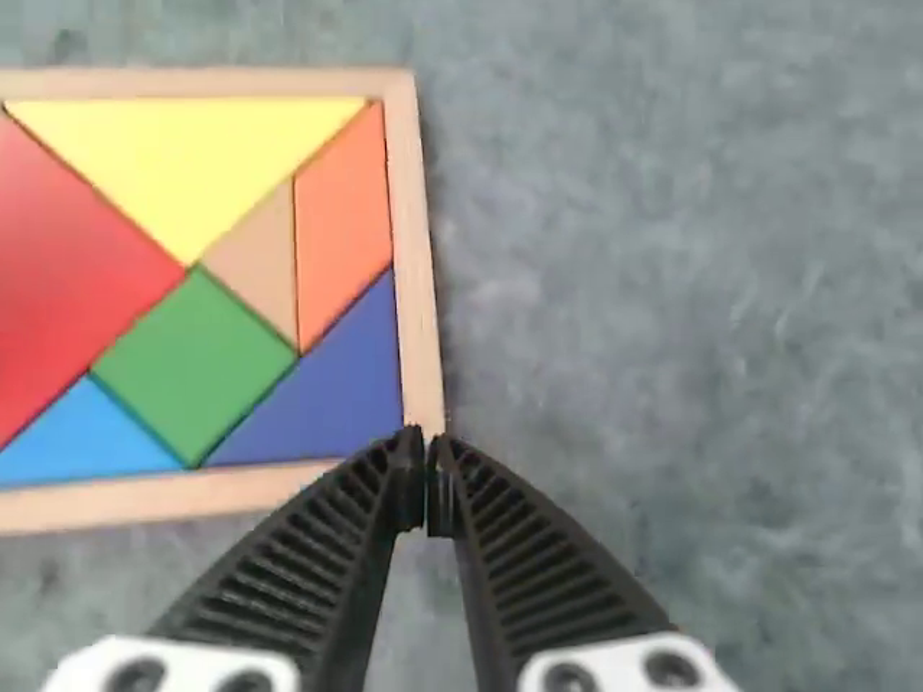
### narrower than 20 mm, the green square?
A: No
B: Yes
A: No

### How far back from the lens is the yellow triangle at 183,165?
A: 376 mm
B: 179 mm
B: 179 mm

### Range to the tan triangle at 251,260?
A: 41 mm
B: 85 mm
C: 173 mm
C: 173 mm

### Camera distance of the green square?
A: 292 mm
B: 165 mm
B: 165 mm

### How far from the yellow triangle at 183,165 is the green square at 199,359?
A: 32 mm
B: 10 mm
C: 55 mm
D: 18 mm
C: 55 mm

